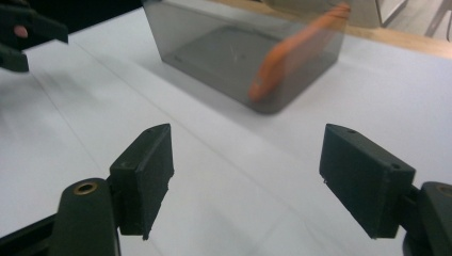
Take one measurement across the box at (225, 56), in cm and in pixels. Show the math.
Real size ≈ 24.9 cm
Edge pixels: (161, 56), (337, 56)
Size in pixels = 337 − 161 = 176 px
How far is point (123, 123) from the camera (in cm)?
27.7
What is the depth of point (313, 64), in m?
0.27
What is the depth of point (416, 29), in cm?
161.7
